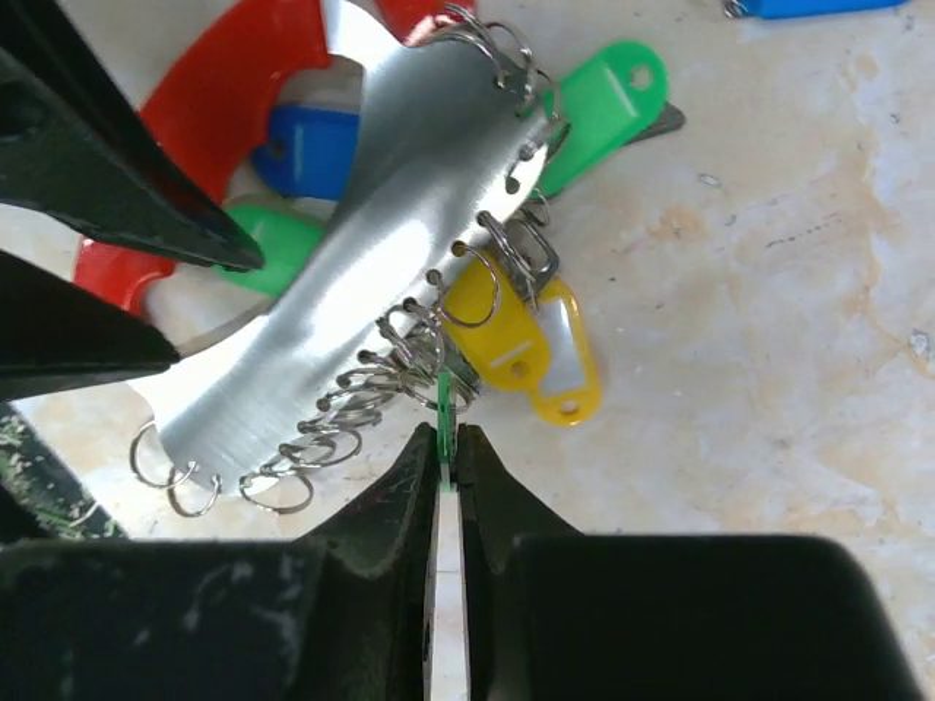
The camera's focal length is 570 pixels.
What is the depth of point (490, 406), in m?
0.181
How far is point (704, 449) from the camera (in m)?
0.187
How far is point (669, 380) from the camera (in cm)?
17.8
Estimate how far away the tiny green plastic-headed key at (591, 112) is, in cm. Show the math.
Physical size ≈ 2.2 cm
Edge pixels: (566, 78), (618, 148)
Apparent size = sqrt((618 - 566)^2 + (148 - 78)^2) = 87 px
Depth = focal length * physical size / apparent size = 570 * 2.2 / 87 = 14.4 cm
